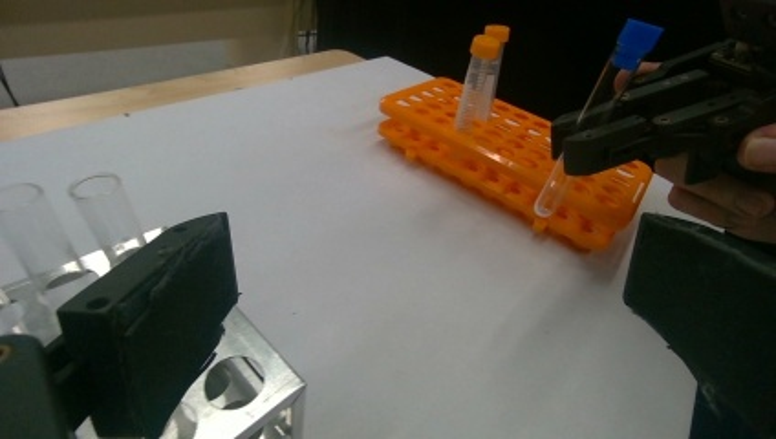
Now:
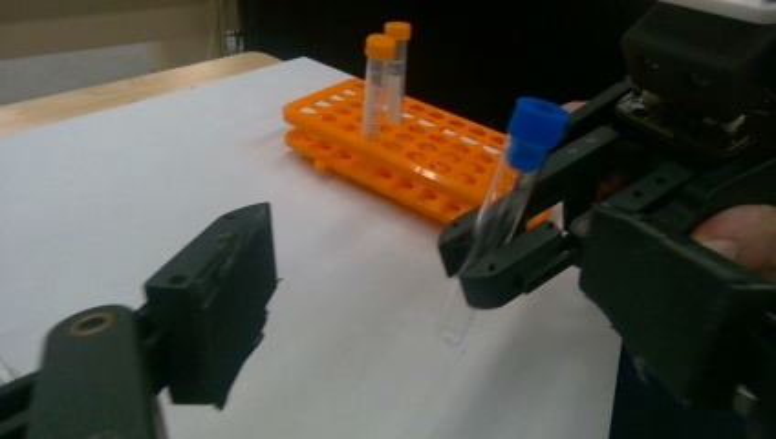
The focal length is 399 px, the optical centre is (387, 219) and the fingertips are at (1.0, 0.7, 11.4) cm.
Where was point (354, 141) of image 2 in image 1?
[446, 133]
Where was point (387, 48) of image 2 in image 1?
[492, 48]
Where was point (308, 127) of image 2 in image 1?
[402, 118]
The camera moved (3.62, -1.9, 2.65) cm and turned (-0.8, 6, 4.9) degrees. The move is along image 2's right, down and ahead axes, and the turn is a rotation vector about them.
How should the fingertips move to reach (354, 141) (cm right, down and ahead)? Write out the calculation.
Match in image 1: (446, 133)
Lens distortion: small
Without the rotation = (446, 133) rotated by (0.8, -6, -4.9) degrees = (396, 125)
Shift in x = 396 - 354 = 42 px
Pixels from centre = 396 - 387 = 9 px
Depth = (focal length * move right - pixels from centre * move ahead) / shift = (399 * 3.62 - 9 * 2.65) / 42 = (1444.38 - 23.85) / 42 = 1420.53 / 42 = 33.8 cm
Right of the camera = (x - centre x) * depth / focal length = (354 - 387) * 33.8 / 399 = -2.8 cm
Down from the camera = (y - centre y) * depth / focal length = (141 - 219) * 33.8 / 399 = -6.6 cm
Offset = (right, down, depth) - fingertips = (-2.8, -6.6, 33.8) - (1.0, 0.7, 11.4) = (-3.8, -7.3, 22.4) cm
Between the fingers? no
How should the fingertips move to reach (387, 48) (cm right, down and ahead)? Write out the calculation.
Match in image 1: (492, 48)
Lens distortion: small
Without the rotation = (492, 48) rotated by (0.8, -6, -4.9) degrees = (434, 38)
Shift in x = 434 - 387 = 47 px
Pixels from centre = 434 - 387 = 47 px
Depth = (focal length * move right - pixels from centre * move ahead) / shift = (399 * 3.62 - 47 * 2.65) / 47 = (1444.38 - 124.55) / 47 = 1319.83 / 47 = 28.1 cm
Right of the camera = (x - centre x) * depth / focal length = (387 - 387) * 28.1 / 399 = 0.0 cm
Down from the camera = (y - centre y) * depth / focal length = (48 - 219) * 28.1 / 399 = -12.0 cm
Offset = (right, down, depth) - fingertips = (0.0, -12.0, 28.1) - (1.0, 0.7, 11.4) = (-1.0, -12.7, 16.7) cm
Between the fingers? no
